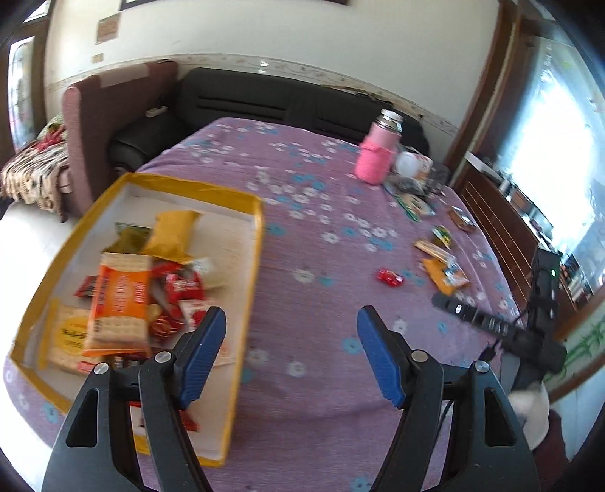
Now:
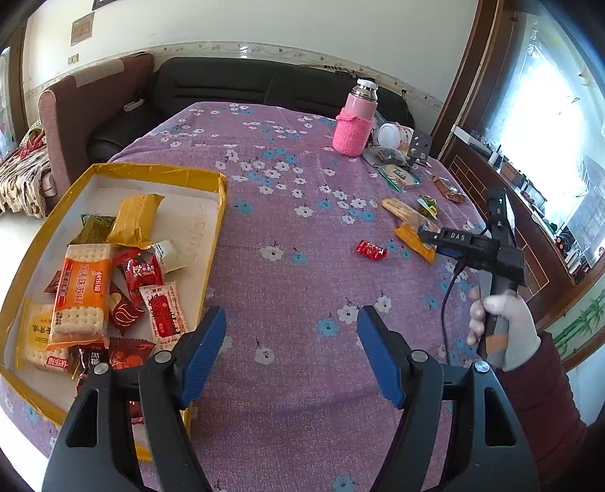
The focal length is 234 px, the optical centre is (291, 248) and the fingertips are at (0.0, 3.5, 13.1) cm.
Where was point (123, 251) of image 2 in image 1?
[160, 263]
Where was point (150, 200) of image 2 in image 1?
[190, 216]
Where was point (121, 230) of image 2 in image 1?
[160, 243]
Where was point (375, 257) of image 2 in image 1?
[394, 283]
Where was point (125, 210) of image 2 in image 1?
[164, 224]
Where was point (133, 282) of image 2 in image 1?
[174, 295]
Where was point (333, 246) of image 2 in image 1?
[357, 272]
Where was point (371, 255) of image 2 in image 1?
[390, 281]
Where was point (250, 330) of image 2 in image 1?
[283, 346]
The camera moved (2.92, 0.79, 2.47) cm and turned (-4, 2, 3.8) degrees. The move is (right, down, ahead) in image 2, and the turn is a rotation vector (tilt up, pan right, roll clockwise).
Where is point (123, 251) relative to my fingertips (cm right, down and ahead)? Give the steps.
In image 1: (160, 263)
Lens distortion: too large to triangulate
Depth by eye ≈ 20.5 cm
Right of the camera ≈ -18.0 cm
Down from the camera ≈ 0.3 cm
Offset = (right, down, depth) - fingertips = (-18.0, 0.3, 20.5) - (0.0, 3.5, 13.1) = (-18.0, -3.2, 7.4) cm
Between the fingers? no
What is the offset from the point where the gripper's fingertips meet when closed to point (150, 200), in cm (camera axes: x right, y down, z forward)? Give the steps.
In image 1: (190, 216)
Lens distortion: too large to triangulate
Depth by eye ≈ 23.8 cm
Right of the camera ≈ -16.7 cm
Down from the camera ≈ -5.7 cm
Offset = (right, down, depth) - fingertips = (-16.7, -5.7, 23.8) - (0.0, 3.5, 13.1) = (-16.7, -9.2, 10.7) cm
Between the fingers? no
